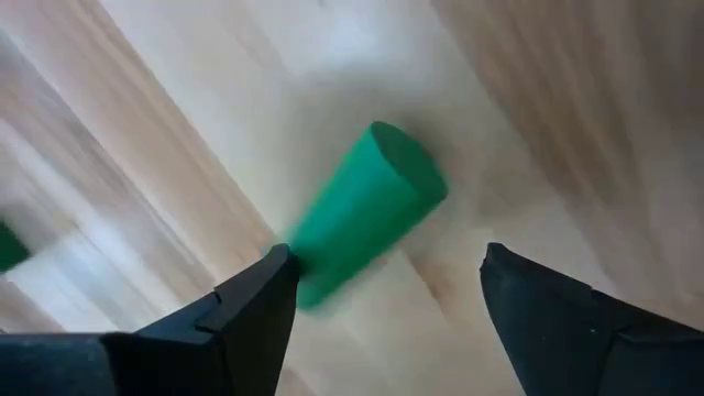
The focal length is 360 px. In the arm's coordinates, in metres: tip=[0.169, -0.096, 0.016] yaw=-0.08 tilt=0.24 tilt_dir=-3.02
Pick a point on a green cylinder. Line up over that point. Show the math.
Green cylinder: pixel (369, 209)
Spot straight below the gripper: (397, 232)
Gap right in the picture ≈ -0.004 m
Gap up in the picture ≈ 0.024 m
Picture right, in the arm's axes = (cos(yaw), sin(yaw)) = (cos(-0.08), sin(-0.08)) = (0.997, -0.080)
Picture up, in the arm's axes = (-sin(yaw), cos(yaw)) = (0.080, 0.997)
Move = gap right × picture right + gap up × picture up = -0.004 × (0.997, -0.080) + 0.024 × (0.080, 0.997) = (-0.002, 0.024) m
Target = tip + move = (0.169, -0.096) + (-0.002, 0.024) = (0.167, -0.072) m
Length of the move = √((-0.002)² + 0.024²) = 0.024 m
Already lined up (within 0.02 m)? 0.024 ≥ 0.02, so no
